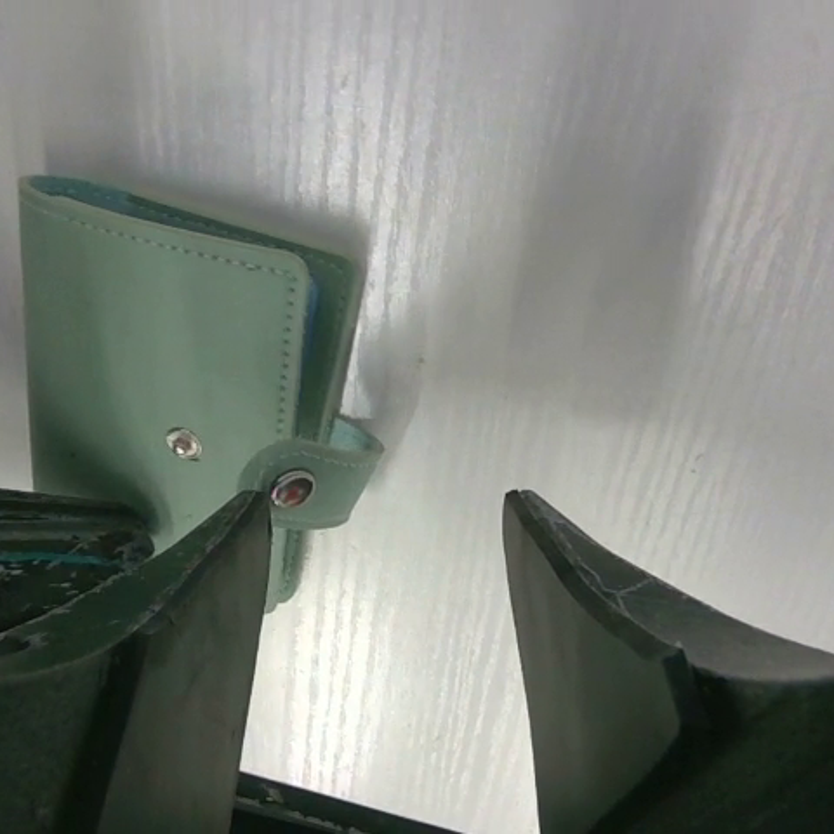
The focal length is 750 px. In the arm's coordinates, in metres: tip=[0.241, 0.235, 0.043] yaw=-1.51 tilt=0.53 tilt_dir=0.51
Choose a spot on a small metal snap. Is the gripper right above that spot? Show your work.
Small metal snap: at (291, 490)
Where the gripper would land: (425, 427)
Offset right in the image: about -0.022 m
Offset up in the image: about -0.003 m
Image right, in the arm's axes = (cos(yaw), sin(yaw)) = (cos(-1.51), sin(-1.51)) = (0.061, -0.998)
Image up, in the arm's axes = (-sin(yaw), cos(yaw)) = (0.998, 0.061)
Move = offset right * image right + offset up * image up = -0.022 * (0.061, -0.998) + (-0.003) * (0.998, 0.061) = (-0.004, 0.022) m
Target = tip + move = (0.241, 0.235) + (-0.004, 0.022) = (0.237, 0.257) m
Length of the move = sqrt((-0.004)^2 + 0.022^2) = 0.022 m
Lined up (within 0.02 m)? 0.022 >= 0.02, so no
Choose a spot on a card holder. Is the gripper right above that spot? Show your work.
Card holder: at (188, 313)
Where the gripper would land: (425, 427)
Offset right in the image: about -0.047 m
Offset up in the image: about 0.032 m
Image right, in the arm's axes = (cos(yaw), sin(yaw)) = (cos(-1.51), sin(-1.51)) = (0.061, -0.998)
Image up, in the arm's axes = (-sin(yaw), cos(yaw)) = (0.998, 0.061)
Move = offset right * image right + offset up * image up = -0.047 * (0.061, -0.998) + 0.032 * (0.998, 0.061) = (0.029, 0.049) m
Target = tip + move = (0.241, 0.235) + (0.029, 0.049) = (0.270, 0.284) m
Length of the move = sqrt(0.029^2 + 0.049^2) = 0.057 m
Lined up (within 0.02 m)? 0.057 >= 0.02, so no
